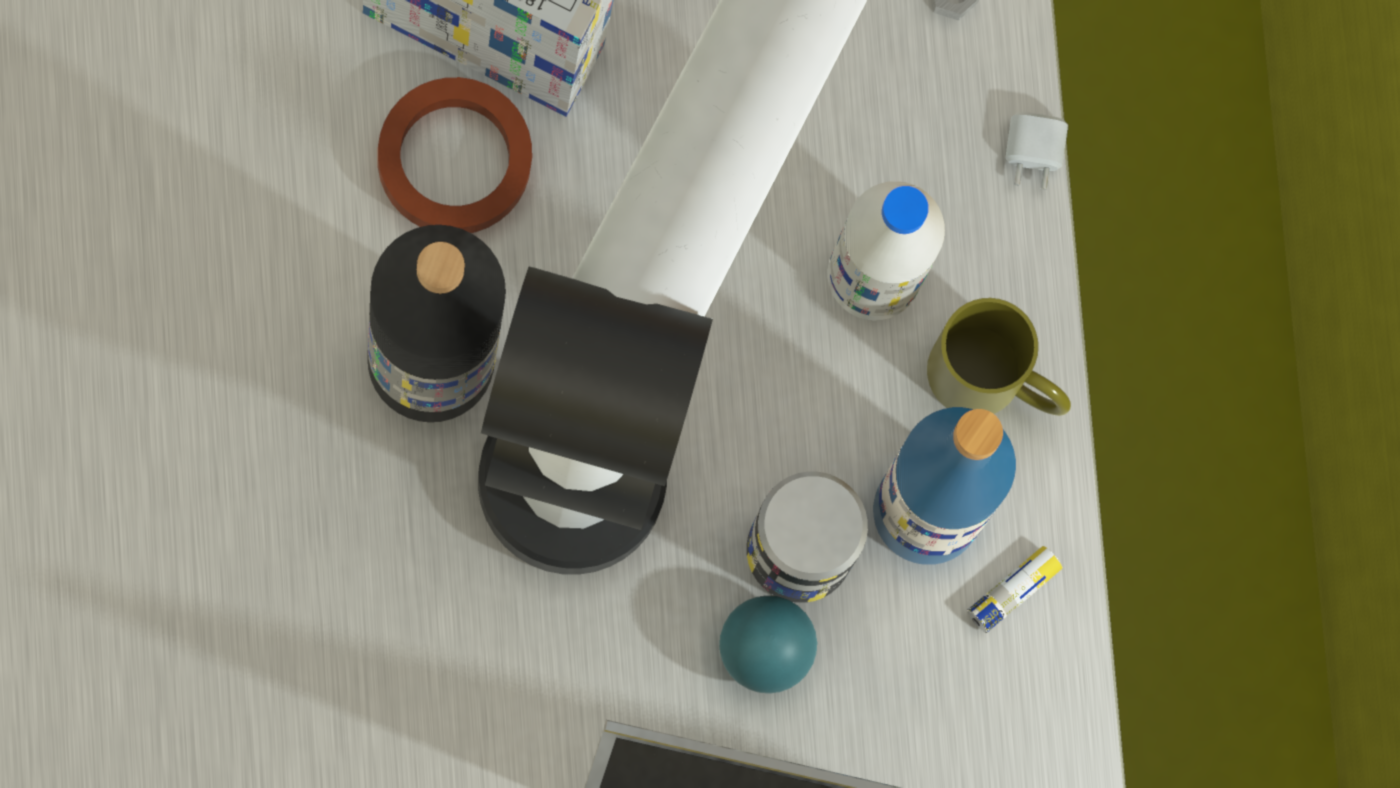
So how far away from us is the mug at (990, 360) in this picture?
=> It's 3.74 metres away.
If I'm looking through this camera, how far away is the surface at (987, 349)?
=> The surface at (987, 349) sits about 3.74 metres away.
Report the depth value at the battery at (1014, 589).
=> I'd estimate 3.70 metres.
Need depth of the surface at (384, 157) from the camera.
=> 3.72 metres.
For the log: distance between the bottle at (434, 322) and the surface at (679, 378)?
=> Estimated: 0.53 metres.
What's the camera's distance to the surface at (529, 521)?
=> About 3.67 metres from the camera.
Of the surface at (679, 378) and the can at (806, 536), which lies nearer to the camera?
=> Pretty sure it's the surface at (679, 378).
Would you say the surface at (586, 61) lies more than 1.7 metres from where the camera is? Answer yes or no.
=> Yes
